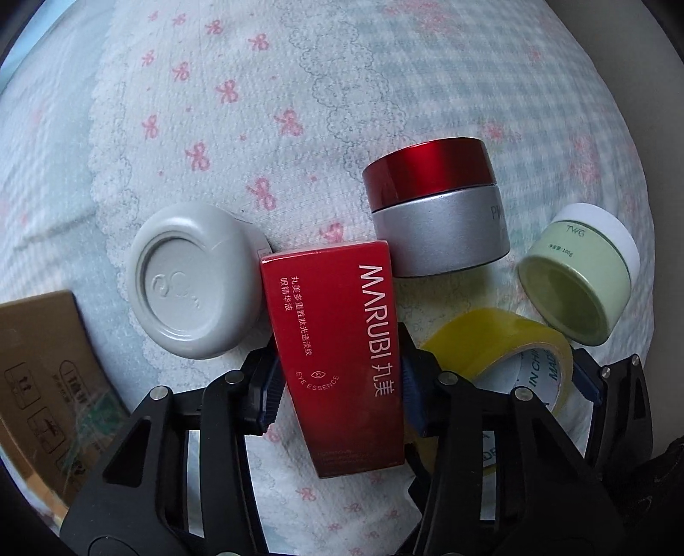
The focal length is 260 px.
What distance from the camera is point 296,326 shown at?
0.268 feet

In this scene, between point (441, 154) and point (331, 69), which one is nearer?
point (441, 154)

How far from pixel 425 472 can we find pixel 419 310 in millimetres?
85

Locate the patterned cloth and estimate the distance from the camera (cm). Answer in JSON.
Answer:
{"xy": [257, 107], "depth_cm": 10.8}

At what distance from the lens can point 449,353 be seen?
10.7cm

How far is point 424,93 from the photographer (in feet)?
0.371

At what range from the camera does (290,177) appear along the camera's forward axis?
112 mm

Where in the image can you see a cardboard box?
(39, 385)

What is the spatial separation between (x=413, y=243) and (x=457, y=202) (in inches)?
0.75

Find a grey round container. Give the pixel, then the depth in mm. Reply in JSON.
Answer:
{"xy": [193, 282], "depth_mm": 72}

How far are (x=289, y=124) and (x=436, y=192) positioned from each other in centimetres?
7.7

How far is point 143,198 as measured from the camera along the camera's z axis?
0.348ft

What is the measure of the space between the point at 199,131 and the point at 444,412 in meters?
0.156

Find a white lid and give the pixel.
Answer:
(602, 226)

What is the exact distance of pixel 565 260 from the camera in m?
0.084

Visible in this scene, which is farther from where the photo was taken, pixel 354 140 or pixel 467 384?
pixel 354 140

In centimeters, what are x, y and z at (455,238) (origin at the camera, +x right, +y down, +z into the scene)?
(3.4, -0.7, 7.5)

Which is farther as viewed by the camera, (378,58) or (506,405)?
(378,58)

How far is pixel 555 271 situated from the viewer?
91mm

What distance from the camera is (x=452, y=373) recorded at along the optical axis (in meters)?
0.079

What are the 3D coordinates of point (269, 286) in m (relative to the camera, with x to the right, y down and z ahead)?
(-0.023, 0.008, 0.080)

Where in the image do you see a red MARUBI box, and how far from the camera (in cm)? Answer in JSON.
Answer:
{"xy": [338, 342], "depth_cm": 8.3}

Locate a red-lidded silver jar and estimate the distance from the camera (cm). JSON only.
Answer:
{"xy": [436, 214], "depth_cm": 7.5}
